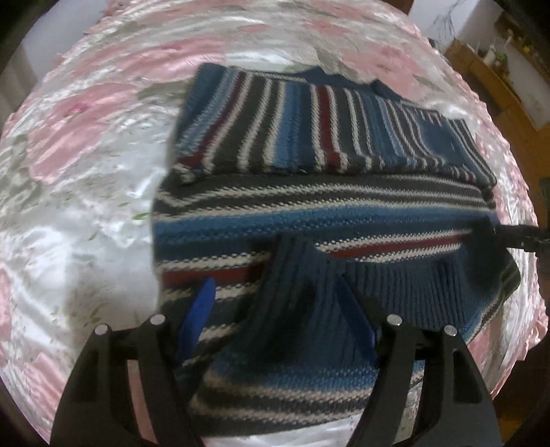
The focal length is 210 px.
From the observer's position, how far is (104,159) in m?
0.157

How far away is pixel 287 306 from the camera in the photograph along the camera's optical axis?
13.4cm

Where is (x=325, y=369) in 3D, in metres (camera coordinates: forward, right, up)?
(0.111, 0.031, -0.092)

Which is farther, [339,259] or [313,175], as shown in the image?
[313,175]

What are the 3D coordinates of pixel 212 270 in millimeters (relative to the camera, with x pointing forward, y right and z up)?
(139, -44, -30)

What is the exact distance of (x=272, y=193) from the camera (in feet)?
0.573

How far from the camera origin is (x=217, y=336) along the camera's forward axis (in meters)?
0.122

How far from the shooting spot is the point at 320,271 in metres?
0.149

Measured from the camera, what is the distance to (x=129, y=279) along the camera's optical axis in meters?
0.127

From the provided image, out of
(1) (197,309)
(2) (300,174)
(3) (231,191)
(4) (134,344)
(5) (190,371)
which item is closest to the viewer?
(4) (134,344)

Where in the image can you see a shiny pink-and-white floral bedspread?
(86,144)

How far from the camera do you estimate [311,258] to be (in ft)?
0.500

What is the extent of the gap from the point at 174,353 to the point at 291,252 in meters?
0.106

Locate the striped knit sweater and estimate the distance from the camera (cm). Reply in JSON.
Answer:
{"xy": [327, 213], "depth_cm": 17.7}

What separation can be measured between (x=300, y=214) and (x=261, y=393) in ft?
0.446

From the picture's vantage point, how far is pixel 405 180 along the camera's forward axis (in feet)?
0.728

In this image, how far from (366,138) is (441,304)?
0.660 feet

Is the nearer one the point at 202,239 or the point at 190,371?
the point at 190,371

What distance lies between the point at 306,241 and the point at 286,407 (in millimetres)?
119
